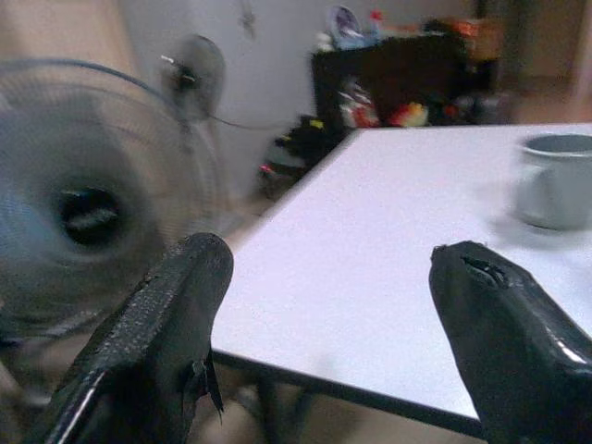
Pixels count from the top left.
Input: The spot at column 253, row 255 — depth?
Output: 42.1 centimetres
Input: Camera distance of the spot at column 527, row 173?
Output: 36.8 centimetres
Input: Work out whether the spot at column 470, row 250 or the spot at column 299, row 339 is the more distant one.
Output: the spot at column 299, row 339
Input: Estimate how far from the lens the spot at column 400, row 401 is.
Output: 23.1 centimetres
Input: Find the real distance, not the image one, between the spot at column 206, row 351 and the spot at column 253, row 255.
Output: 34.2 centimetres
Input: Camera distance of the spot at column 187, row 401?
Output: 7.1 centimetres
